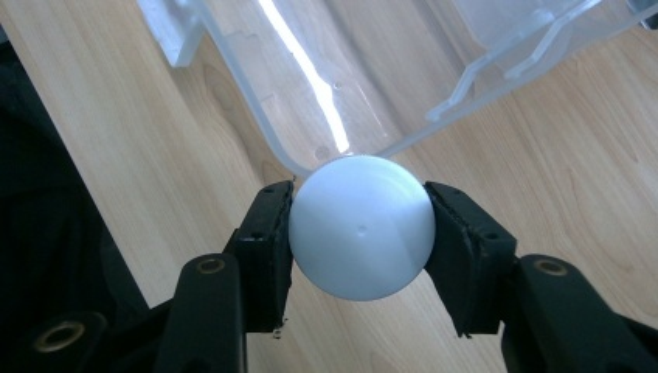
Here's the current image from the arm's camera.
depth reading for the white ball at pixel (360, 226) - 9 centimetres
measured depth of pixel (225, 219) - 27 centimetres
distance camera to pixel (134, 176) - 27 centimetres
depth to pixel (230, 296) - 6 centimetres
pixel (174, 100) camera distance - 28 centimetres
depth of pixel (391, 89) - 29 centimetres
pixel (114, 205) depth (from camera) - 27 centimetres
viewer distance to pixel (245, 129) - 28 centimetres
